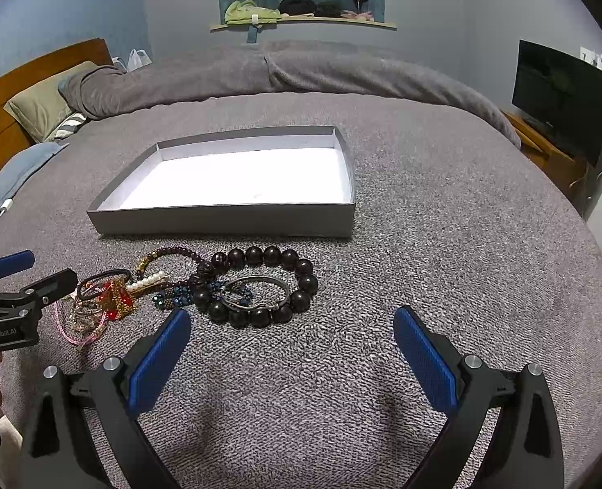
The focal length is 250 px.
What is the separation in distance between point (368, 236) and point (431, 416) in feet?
0.51

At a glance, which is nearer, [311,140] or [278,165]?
[278,165]

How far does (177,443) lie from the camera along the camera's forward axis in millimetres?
106

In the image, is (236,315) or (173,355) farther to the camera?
(236,315)

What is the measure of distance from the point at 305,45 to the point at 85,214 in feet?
3.96

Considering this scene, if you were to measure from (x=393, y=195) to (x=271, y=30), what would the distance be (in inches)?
88.61

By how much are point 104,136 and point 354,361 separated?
872mm

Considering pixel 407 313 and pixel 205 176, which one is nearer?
pixel 407 313

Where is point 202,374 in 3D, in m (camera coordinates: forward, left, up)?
(0.141, 0.063, -0.086)

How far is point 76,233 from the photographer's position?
0.25 metres

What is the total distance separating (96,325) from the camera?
15.1 centimetres

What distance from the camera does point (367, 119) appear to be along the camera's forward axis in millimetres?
452

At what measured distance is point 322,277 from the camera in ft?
0.63

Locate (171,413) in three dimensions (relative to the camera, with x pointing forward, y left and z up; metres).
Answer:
(0.120, 0.082, -0.110)

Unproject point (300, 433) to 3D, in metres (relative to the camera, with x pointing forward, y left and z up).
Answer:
(0.119, -0.001, -0.112)

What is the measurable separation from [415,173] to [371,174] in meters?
0.06

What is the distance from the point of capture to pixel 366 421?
0.12 meters

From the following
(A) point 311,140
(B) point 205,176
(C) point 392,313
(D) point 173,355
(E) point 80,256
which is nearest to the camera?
(D) point 173,355

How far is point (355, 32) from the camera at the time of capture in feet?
5.11

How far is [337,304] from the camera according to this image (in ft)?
0.56

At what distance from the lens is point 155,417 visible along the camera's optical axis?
0.12m

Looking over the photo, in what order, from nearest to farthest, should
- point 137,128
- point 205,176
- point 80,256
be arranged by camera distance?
point 80,256, point 205,176, point 137,128

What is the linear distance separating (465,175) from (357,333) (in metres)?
0.29
